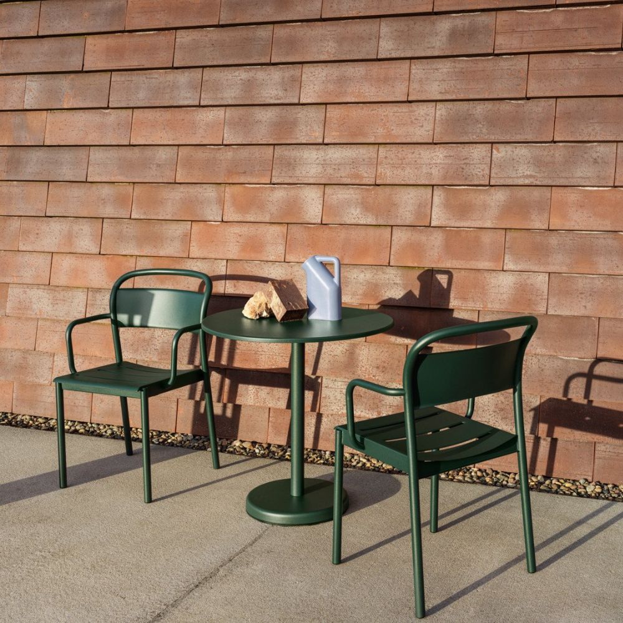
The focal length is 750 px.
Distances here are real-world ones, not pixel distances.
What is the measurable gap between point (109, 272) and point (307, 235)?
1039 mm

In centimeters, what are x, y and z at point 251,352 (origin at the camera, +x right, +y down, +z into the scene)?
(-28, 19, 347)

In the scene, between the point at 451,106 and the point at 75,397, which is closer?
the point at 451,106

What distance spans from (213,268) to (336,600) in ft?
5.97

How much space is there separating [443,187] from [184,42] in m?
1.41

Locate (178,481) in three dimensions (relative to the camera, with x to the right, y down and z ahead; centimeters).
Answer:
(-54, 69, 302)

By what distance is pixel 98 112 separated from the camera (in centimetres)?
366

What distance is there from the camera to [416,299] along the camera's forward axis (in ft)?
10.5

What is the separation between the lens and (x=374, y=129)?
3.22 meters

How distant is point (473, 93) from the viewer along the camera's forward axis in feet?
10.1

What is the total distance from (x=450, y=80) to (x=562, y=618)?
2.10m

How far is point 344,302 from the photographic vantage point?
3301 millimetres

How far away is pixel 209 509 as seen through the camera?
2.73 m

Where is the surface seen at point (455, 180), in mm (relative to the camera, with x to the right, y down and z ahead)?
(602, -550, 3123)

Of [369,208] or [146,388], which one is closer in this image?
[146,388]

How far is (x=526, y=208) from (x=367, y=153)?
0.72m

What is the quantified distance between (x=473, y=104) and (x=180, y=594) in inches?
86.2

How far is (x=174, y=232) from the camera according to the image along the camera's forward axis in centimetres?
355

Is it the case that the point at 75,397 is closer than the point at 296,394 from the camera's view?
No

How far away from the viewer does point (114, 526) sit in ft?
8.43

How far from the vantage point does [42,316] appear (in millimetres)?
3789
